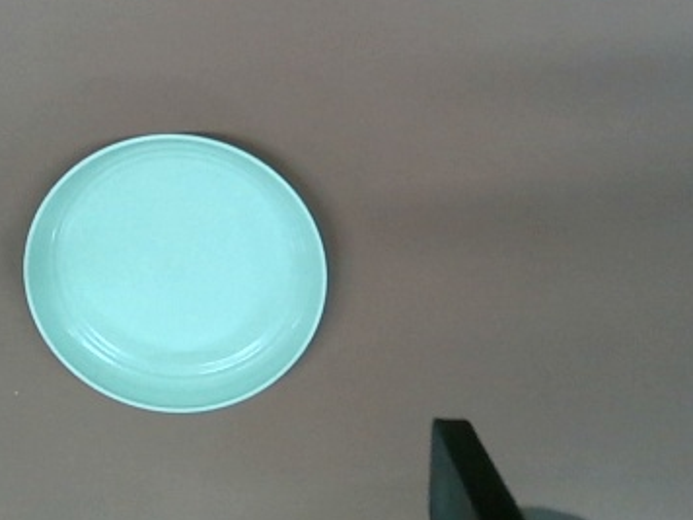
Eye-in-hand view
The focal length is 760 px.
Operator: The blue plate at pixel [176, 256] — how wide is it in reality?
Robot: Approx. 0.198 m.
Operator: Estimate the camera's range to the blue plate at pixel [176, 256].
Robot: Approx. 0.511 m.
